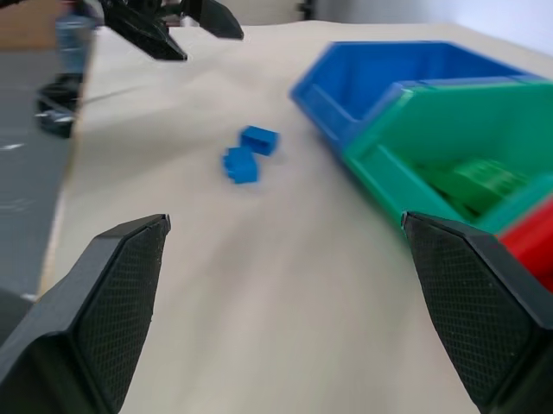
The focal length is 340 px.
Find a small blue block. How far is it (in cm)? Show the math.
Pixel: (262, 140)
Endpoints: (240, 135), (276, 145)
Span in the image = √((276 − 240)² + (145 − 135)²) = 37 px
Actual span ≈ 3.2 cm
Depth = focal length × actual span ÷ span in the image = 340 × 3.2 ÷ 37 = 29.4 cm
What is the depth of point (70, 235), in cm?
21.2
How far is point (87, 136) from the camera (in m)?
0.30
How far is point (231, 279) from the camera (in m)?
0.20
